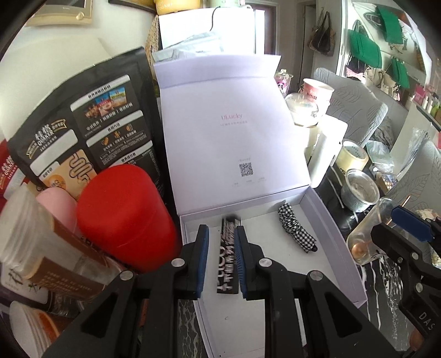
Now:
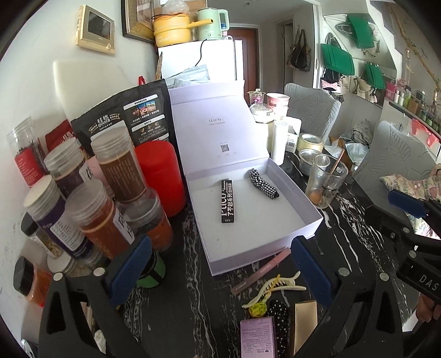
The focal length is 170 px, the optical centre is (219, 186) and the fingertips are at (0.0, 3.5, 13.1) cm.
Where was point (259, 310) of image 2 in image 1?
out of view
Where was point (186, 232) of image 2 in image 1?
[182, 300]
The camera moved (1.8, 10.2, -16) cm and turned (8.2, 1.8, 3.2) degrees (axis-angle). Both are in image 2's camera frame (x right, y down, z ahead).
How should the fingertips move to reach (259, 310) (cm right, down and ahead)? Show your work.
Same point in image 1: out of view, so can't triangulate
Depth by eye ~ 19.1 cm
Right of the camera ~ 5.8 cm
Down from the camera ~ 17.8 cm
From the fingertips = (right, down, depth) - fingertips = (5.8, 17.8, 19.1) - (0.0, 3.5, 13.1) = (5.8, 14.3, 6.0) cm
Is that point where the fingertips would close? no
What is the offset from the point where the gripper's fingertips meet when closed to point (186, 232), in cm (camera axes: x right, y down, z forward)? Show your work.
Same point in image 1: (182, 300)
Lens distortion: too large to triangulate
Depth by eye ~ 33.3 cm
Right of the camera ~ -6.8 cm
Down from the camera ~ 9.4 cm
From the fingertips = (right, down, depth) - fingertips = (-6.8, 9.4, 33.3) - (0.0, 3.5, 13.1) = (-6.8, 5.9, 20.2) cm
Is that point where the fingertips would close? no
